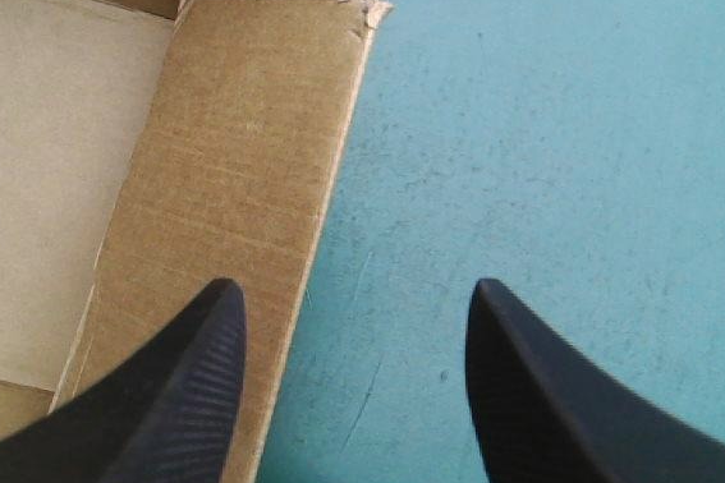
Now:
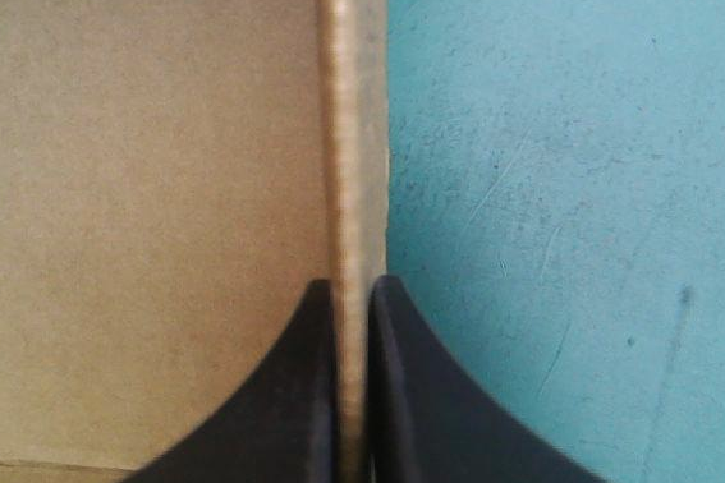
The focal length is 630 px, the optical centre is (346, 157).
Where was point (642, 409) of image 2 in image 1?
[451, 449]
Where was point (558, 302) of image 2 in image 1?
[369, 337]
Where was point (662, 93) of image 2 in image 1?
[484, 97]
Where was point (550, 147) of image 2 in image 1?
[366, 155]
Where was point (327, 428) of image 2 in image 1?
on the gripper
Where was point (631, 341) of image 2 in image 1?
[443, 376]
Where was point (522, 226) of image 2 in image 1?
[333, 250]
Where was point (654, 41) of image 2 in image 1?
[478, 35]
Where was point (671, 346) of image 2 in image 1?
hidden
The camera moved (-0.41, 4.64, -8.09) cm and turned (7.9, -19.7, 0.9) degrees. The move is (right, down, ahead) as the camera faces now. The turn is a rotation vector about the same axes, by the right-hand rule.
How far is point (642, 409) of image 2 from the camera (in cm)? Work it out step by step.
Match in image 1: (451, 449)
Lens distortion: small
Corrected for the turn = (451, 449) rotated by (-7.9, 19.7, -0.9) degrees = (726, 610)
Parallax in y = 610 - 409 = 201 px
Pixels from centre = 610 - 157 = 453 px
Depth = (focal length * move down - pixels from centre * move ahead) / parallax = (630 * 4.64 - 453 * (-8.09)) / 201 = (2923.2 - (-3664.77)) / 201 = 6587.97 / 201 = 32.8 cm
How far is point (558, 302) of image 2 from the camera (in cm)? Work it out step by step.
Match in image 1: (369, 337)
Lens distortion: small
Corrected for the turn = (369, 337) rotated by (-7.9, 19.7, -0.9) degrees = (610, 453)
Parallax in y = 453 - 302 = 151 px
Pixels from centre = 453 - 157 = 296 px
Depth = (focal length * move down - pixels from centre * move ahead) / parallax = (630 * 4.64 - 296 * (-8.09)) / 151 = (2923.2 - (-2394.64)) / 151 = 5317.84 / 151 = 35.2 cm
